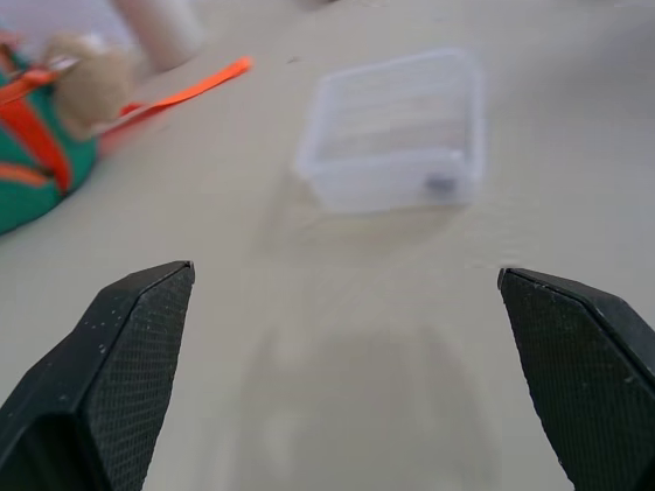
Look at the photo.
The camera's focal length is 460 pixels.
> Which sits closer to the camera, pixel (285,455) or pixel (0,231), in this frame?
pixel (285,455)
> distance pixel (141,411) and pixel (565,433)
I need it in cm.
around 7.0 cm
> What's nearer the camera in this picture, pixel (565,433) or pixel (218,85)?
pixel (565,433)
